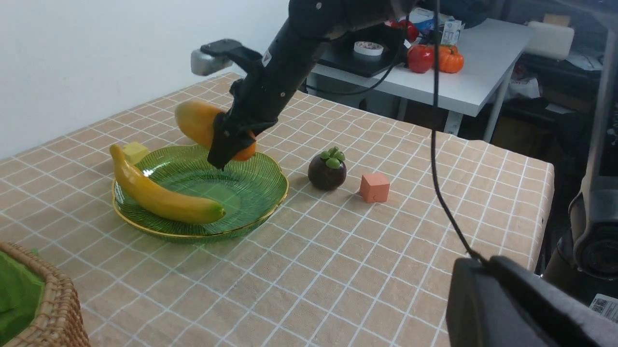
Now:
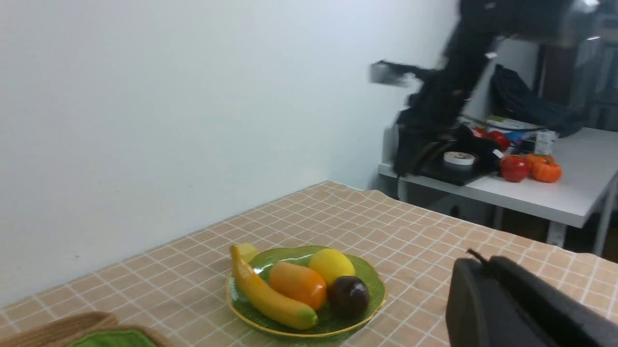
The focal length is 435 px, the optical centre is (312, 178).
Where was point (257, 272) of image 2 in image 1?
[147, 173]
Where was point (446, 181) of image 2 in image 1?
[354, 72]
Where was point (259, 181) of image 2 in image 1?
[149, 72]
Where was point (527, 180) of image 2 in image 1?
[431, 71]
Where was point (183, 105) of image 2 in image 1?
out of view
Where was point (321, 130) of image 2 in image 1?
[219, 13]
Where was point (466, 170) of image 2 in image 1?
[375, 61]
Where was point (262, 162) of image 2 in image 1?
[151, 49]
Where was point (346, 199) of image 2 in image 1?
hidden
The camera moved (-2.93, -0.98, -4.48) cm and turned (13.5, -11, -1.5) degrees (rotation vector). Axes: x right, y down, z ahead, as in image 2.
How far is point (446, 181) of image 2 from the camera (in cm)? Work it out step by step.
Same point in image 1: (354, 72)
Lens distortion: small
With the camera's turn undone = (354, 72) rotated by (-13.5, 11, 1.5) degrees = (440, 177)
Disparity in x = 440 − 446 = -6 px, too small to triangulate
Depth ≈ 118.5 cm
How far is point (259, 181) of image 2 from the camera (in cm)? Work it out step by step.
Same point in image 1: (149, 72)
Lens distortion: small
With the camera's turn undone = (149, 72) rotated by (-13.5, 11, 1.5) degrees = (244, 177)
Disparity in x = 244 − 259 = -15 px
Pixels from centre = 244 − 312 = -68 px
Depth = (focal length × move right − pixels from centre × move ahead) ÷ disparity = (435 × (-2.93) − (-68) × (-4.48)) ÷ (-15) = (-1274.55 − 304.64) ÷ (-15) = -1579.19 ÷ (-15) = 105.3 cm
